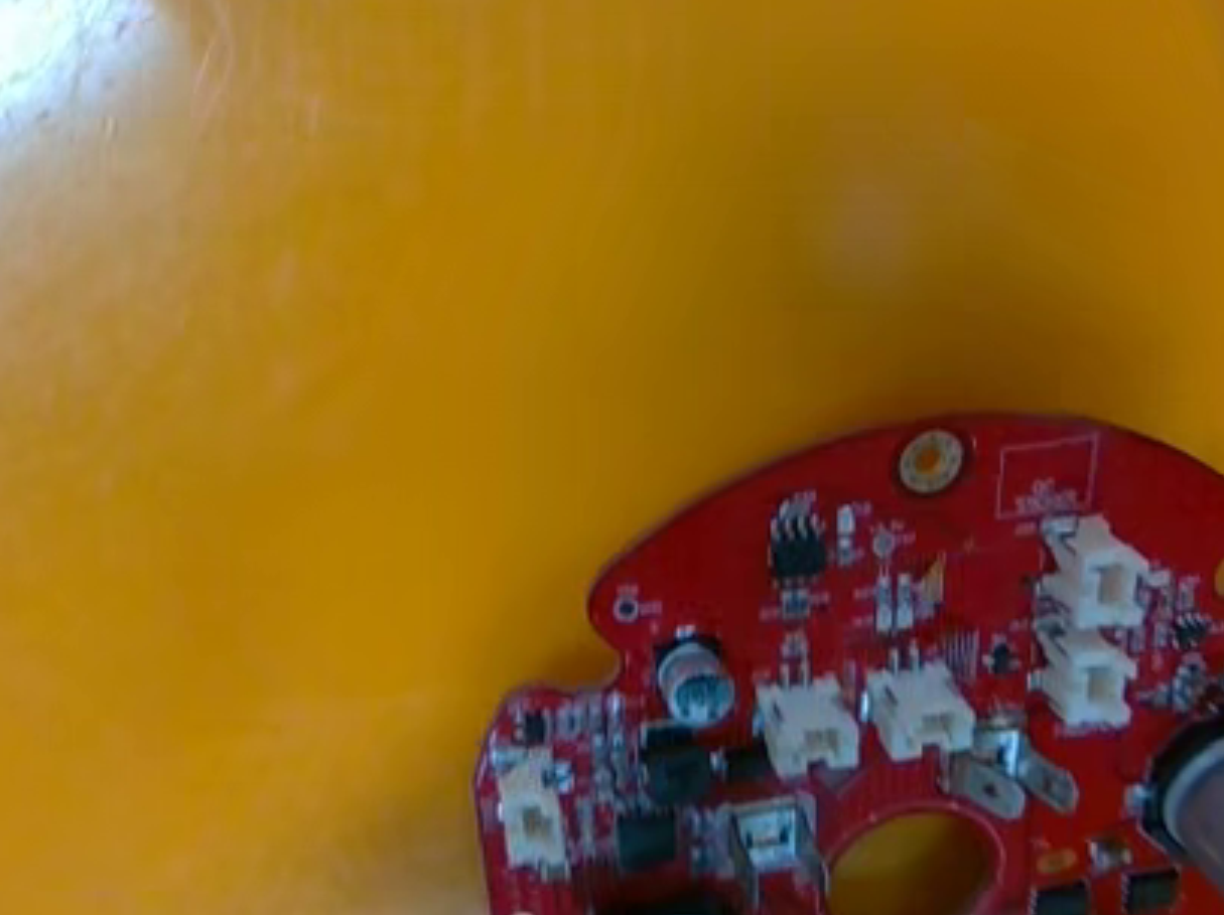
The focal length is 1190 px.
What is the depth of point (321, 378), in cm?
12.0
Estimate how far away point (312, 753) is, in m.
0.129
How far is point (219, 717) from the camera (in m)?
0.127
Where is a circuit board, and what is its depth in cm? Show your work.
Position in the image: (1029, 635)
Edges: (482, 756), (1165, 756)
Apparent size = 1165 − 482 = 683 px
True size ≈ 7.2 cm
Distance from the camera = focal length × true size ÷ apparent size = 1190 × 7.2 ÷ 683 = 12.5 cm
